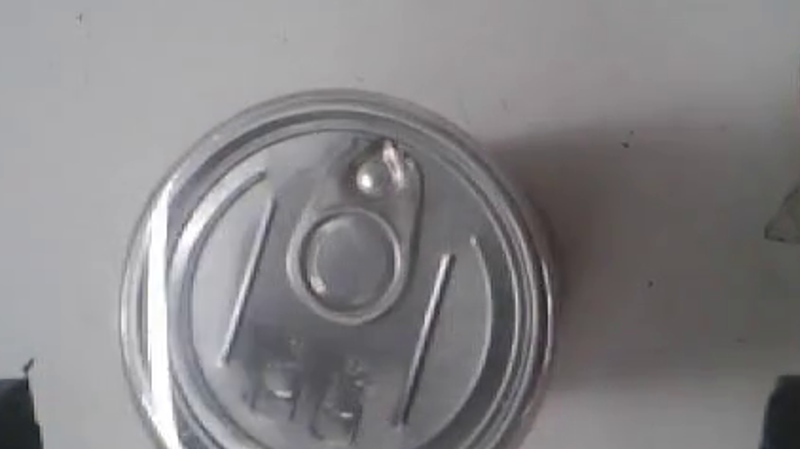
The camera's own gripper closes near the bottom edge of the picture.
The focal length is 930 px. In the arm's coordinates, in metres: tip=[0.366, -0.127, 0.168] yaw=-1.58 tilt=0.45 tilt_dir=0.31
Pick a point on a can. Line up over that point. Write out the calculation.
Can: at (340, 317)
Where the gripper would land: (431, 405)
Offset right in the picture: about -0.015 m
Offset up in the picture: about 0.014 m
Picture right, in the arm's axes = (cos(yaw), sin(yaw)) = (cos(-1.58), sin(-1.58)) = (-0.009, -1.000)
Picture up, in the arm's axes = (-sin(yaw), cos(yaw)) = (1.000, -0.009)
Move = offset right * picture right + offset up * picture up = -0.015 * (-0.009, -1.000) + 0.014 * (1.000, -0.009) = (0.014, 0.015) m
Goal = tip + move = (0.366, -0.127) + (0.014, 0.015) = (0.380, -0.112) m
Distance to move = sqrt(0.014^2 + 0.015^2) = 0.021 m
Lined up before the move (within 0.02 m)? 0.021 >= 0.02, so no
